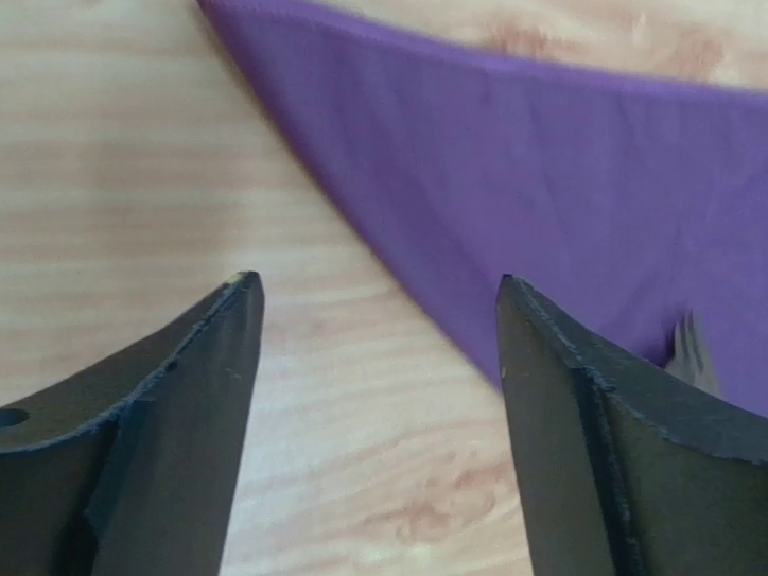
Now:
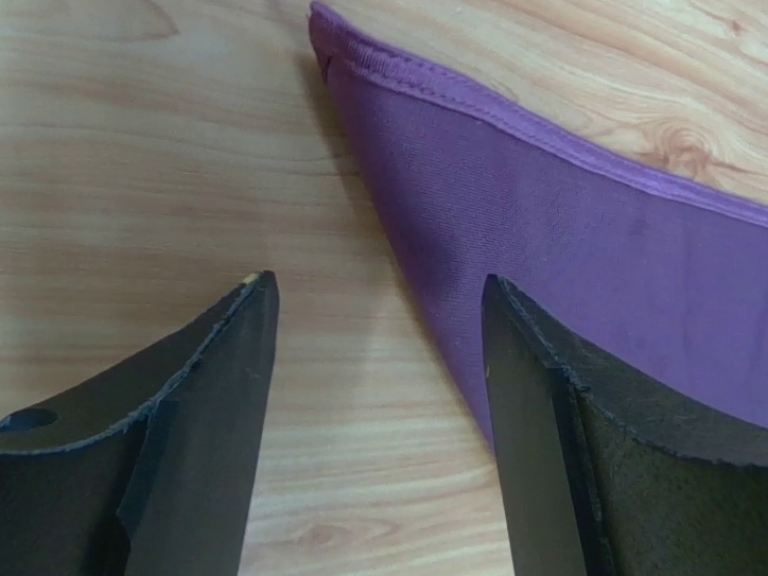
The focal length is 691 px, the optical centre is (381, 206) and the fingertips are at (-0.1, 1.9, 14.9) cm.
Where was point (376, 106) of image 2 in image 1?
[249, 32]
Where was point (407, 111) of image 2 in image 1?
[274, 33]
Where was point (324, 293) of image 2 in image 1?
[250, 190]
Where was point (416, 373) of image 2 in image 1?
[348, 258]
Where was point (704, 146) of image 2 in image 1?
[539, 30]
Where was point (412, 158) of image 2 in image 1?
[284, 65]
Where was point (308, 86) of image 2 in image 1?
[201, 24]
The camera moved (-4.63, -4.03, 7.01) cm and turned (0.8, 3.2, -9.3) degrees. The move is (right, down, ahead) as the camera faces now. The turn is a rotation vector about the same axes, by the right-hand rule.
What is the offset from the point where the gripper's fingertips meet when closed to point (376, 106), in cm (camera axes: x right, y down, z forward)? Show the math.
Same point in image 1: (249, 32)
Lens distortion: small
Corrected for the turn = (249, 32) rotated by (-0.8, -3.2, 9.3) degrees = (239, 18)
Disparity in x = 239 − 376 = -137 px
Pixels from centre = 239 − 381 = -142 px
Depth = (focal length × move right − pixels from centre × move ahead) / disparity = (691 × (-4.63) − (-142) × 7.01) / (-137) = (-3199.33 − (-995.42)) / (-137) = -2203.91 / (-137) = 16.1 cm
Right of the camera = (x − centre x) × depth / focal length = (376 − 381) × 16.1 / 691 = -0.1 cm
Down from the camera = (y − centre y) × depth / focal length = (106 − 206) × 16.1 / 691 = -2.3 cm
Offset = (right, down, depth) − fingertips = (-0.1, -2.3, 16.1) − (-0.1, 1.9, 14.9) = (0.0, -4.2, 1.2) cm
Between the fingers? no
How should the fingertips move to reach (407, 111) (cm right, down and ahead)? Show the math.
Same point in image 1: (274, 33)
Lens distortion: small
Corrected for the turn = (274, 33) rotated by (-0.8, -3.2, 9.3) degrees = (264, 23)
Disparity in x = 264 − 407 = -143 px
Pixels from centre = 264 − 381 = -117 px
Depth = (focal length × move right − pixels from centre × move ahead) / disparity = (691 × (-4.63) − (-117) × 7.01) / (-143) = (-3199.33 − (-820.17)) / (-143) = -2379.16 / (-143) = 16.6 cm
Right of the camera = (x − centre x) × depth / focal length = (407 − 381) × 16.6 / 691 = 0.6 cm
Down from the camera = (y − centre y) × depth / focal length = (111 − 206) × 16.6 / 691 = -2.3 cm
Offset = (right, down, depth) − fingertips = (0.6, -2.3, 16.6) − (-0.1, 1.9, 14.9) = (0.7, -4.2, 1.7) cm
Between the fingers? no
